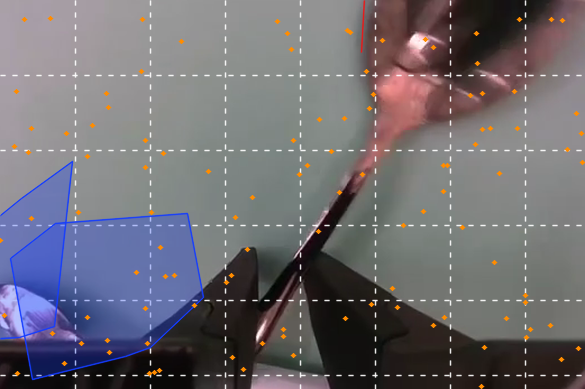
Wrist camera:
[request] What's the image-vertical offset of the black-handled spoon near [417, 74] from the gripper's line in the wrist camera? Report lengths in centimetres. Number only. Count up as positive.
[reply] 5.4
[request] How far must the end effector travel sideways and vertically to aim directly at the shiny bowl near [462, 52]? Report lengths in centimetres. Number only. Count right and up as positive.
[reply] (3.4, 5.9)
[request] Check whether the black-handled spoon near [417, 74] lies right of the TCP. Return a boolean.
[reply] true
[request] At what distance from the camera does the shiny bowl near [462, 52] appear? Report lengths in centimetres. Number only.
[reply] 7.5
